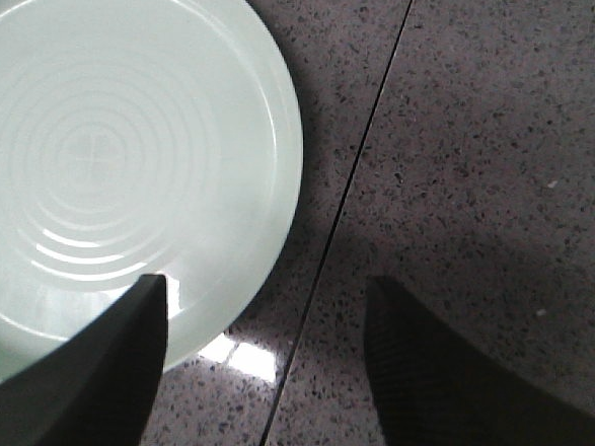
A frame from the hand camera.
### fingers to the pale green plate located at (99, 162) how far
0.139 m.

